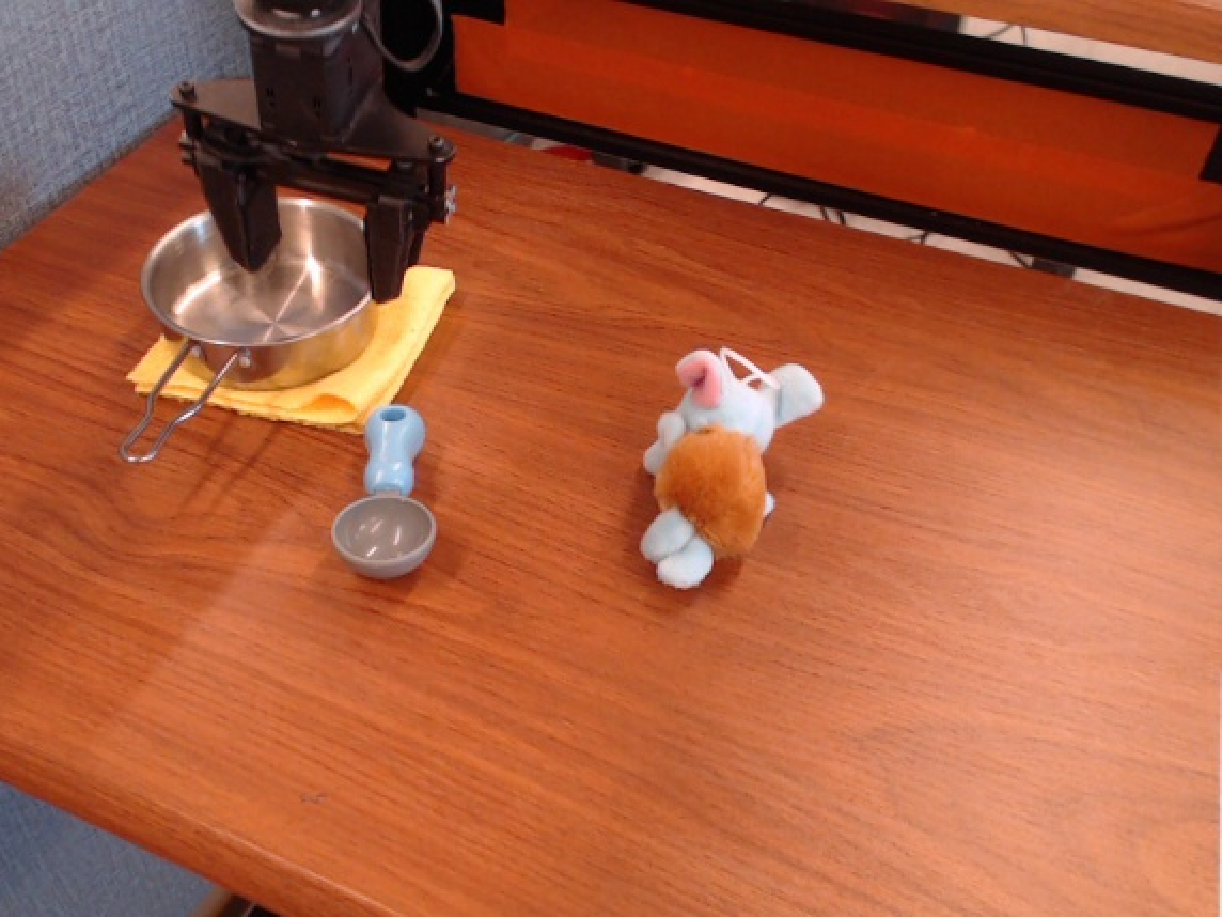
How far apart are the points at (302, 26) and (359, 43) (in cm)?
3.4
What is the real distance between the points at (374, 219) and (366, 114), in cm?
3.6
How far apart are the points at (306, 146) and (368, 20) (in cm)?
4.7
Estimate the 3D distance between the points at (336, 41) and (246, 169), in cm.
7.7
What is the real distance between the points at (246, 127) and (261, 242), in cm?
6.0
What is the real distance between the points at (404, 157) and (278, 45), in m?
0.056
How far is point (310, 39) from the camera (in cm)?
40.2
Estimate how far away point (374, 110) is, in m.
0.454
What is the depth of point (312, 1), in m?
0.399
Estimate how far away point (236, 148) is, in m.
0.464
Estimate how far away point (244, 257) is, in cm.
49.0
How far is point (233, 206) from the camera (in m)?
0.469
